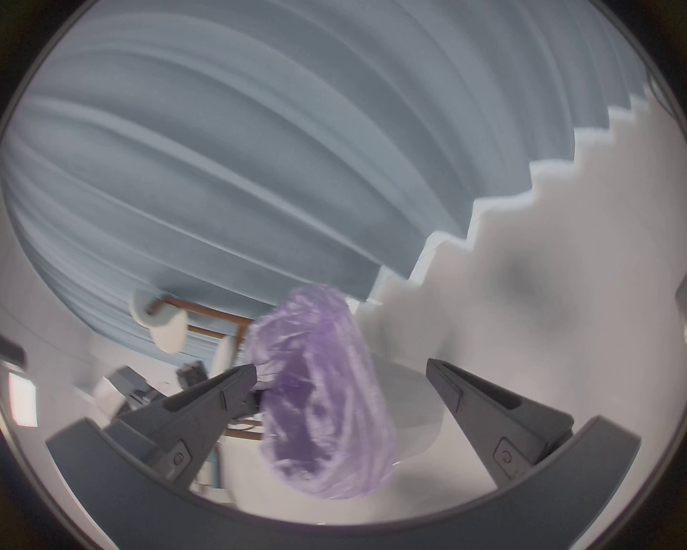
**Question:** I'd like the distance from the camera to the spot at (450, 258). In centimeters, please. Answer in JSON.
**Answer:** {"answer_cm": 50}

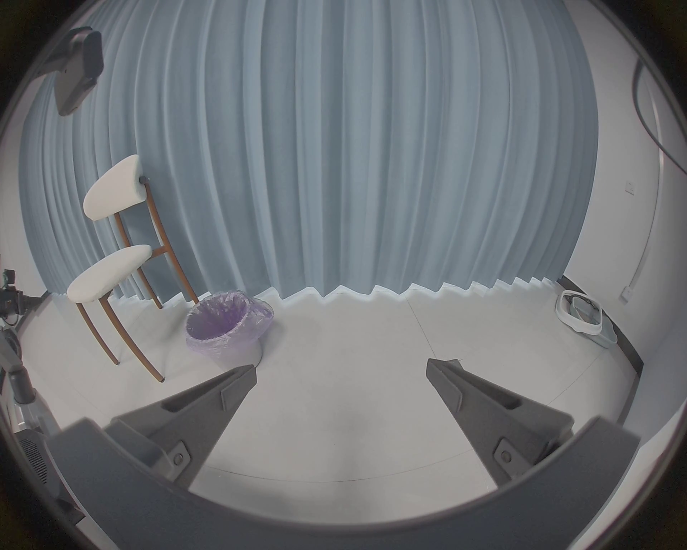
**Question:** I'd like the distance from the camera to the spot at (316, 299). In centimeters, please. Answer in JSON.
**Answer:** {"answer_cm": 93}

